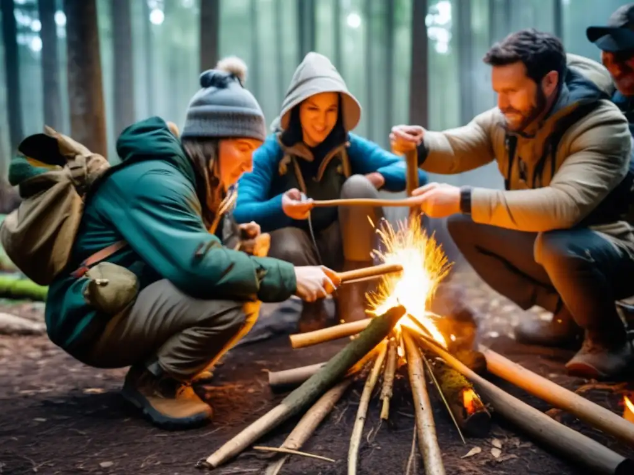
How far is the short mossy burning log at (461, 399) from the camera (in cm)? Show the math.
Edge pixels: (439, 360), (478, 437)
Physical size ~ 38.5 cm
Size in pixels = sqrt((478 - 439)**2 + (437 - 360)**2) = 86 px
Focal length ~ 590 px
Depth = focal length * physical size / size in pixels = 590 * 38.5 / 86 = 264.1 cm
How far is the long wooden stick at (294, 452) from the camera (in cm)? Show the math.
Edge pixels: (253, 447), (334, 459)
Physical size ~ 33.6 cm
Size in pixels = sqrt((334 - 253)**2 + (459 - 447)**2) = 82 px
Depth = focal length * physical size / size in pixels = 590 * 33.6 / 82 = 241.8 cm
